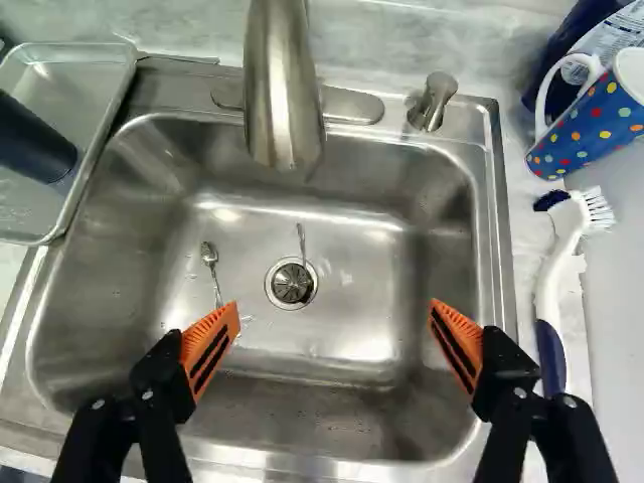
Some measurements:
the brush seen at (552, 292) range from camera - 0.29 m
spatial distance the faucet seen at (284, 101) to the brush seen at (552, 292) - 0.36 m
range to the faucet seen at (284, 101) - 0.14 m
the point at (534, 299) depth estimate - 0.29 m
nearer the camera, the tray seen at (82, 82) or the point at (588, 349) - the point at (588, 349)
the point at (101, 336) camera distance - 0.35 m
